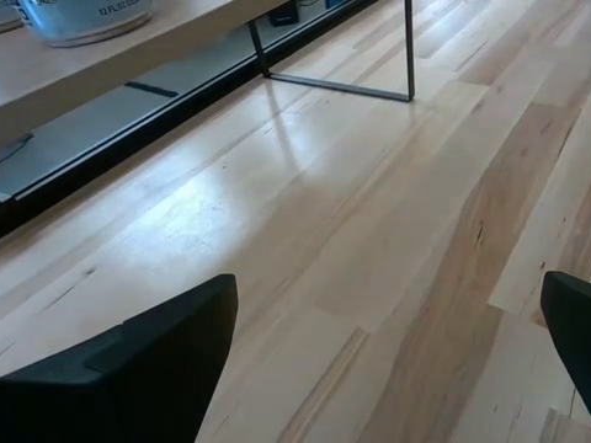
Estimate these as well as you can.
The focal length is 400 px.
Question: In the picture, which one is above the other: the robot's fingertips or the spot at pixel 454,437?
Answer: the robot's fingertips

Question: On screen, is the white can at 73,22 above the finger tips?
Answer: yes

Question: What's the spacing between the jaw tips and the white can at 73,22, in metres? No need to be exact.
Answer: approx 0.18 m

